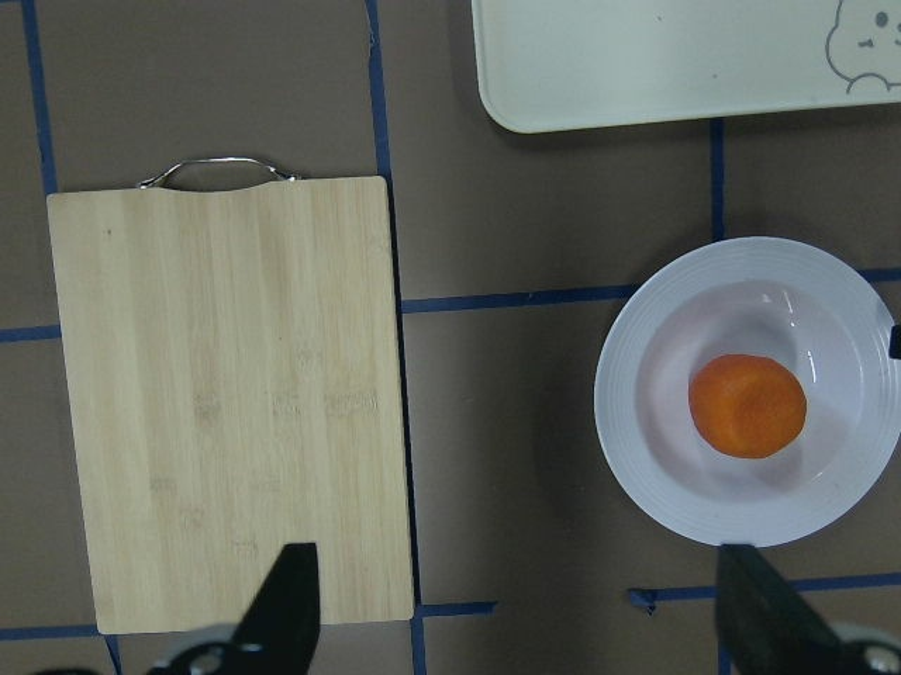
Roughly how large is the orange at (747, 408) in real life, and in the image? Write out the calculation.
Physical span ≈ 7.0 cm
Edges: (747, 355), (747, 457)
Span in pixels = 457 − 355 = 102 px
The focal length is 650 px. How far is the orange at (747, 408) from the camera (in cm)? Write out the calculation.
Distance = focal length × physical span / span in pixels = 650 × 7.0 / 102 = 44.6 cm
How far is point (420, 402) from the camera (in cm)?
49.3
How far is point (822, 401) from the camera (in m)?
0.484
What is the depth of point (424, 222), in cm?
47.7
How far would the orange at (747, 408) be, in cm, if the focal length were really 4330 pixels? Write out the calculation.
Distance = focal length × physical span / span in pixels = 4330 × 7.0 / 102 = 297.2 cm
